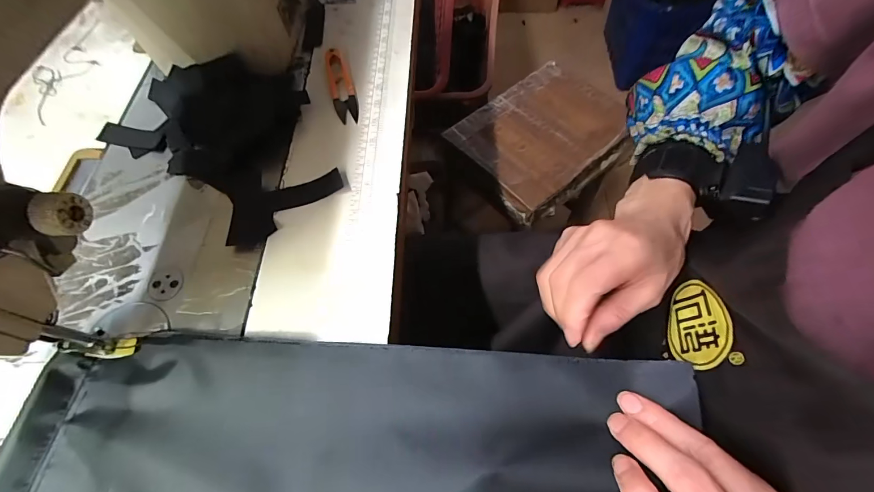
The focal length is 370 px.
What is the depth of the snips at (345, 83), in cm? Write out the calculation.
Endpoints: (334, 48), (356, 123)
Actual size ~ 8.2 cm
Apparent size = sqrt((356 - 334)**2 + (123 - 48)**2) = 78 px
Distance from the camera = focal length * actual size / apparent size = 370 * 8.2 / 78 = 38.9 cm
